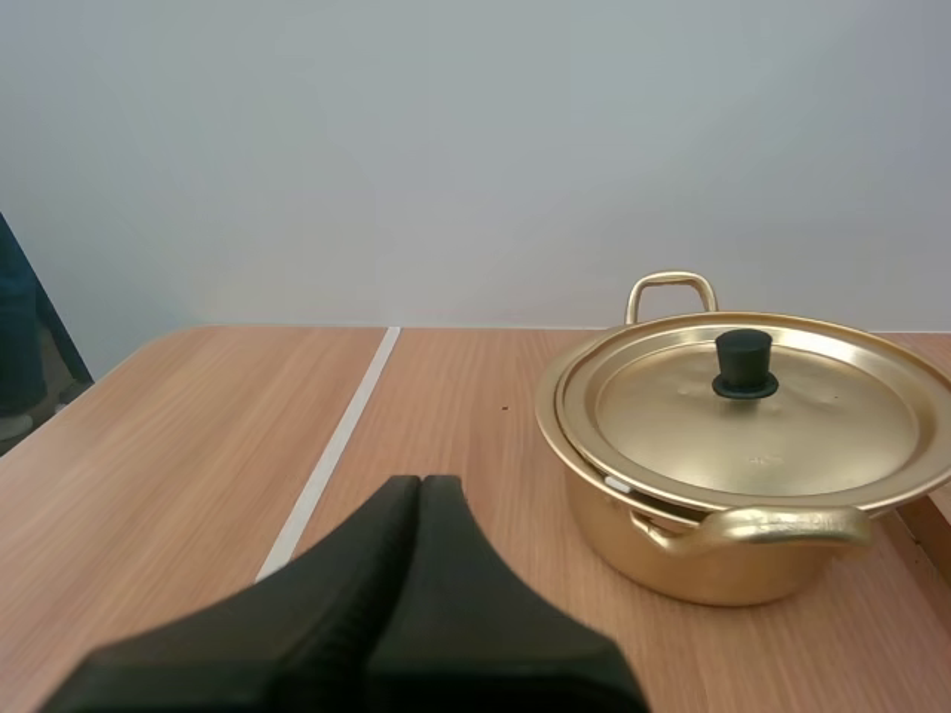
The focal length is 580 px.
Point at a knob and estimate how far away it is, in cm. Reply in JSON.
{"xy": [742, 363], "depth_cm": 24.8}
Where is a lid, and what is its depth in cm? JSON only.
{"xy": [773, 424], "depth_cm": 23.8}
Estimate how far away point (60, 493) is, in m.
0.335
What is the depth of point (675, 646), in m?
0.238
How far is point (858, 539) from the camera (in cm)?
18.6
